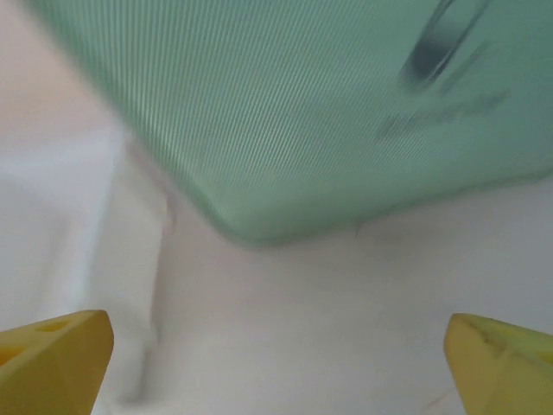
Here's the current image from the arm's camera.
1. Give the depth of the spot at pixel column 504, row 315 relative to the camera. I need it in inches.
7.0 inches
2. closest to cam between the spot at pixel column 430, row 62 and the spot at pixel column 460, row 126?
The spot at pixel column 430, row 62
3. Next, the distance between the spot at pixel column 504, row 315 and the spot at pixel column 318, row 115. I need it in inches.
5.7 inches
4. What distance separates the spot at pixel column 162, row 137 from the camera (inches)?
5.7 inches
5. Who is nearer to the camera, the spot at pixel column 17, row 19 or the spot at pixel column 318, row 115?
The spot at pixel column 318, row 115
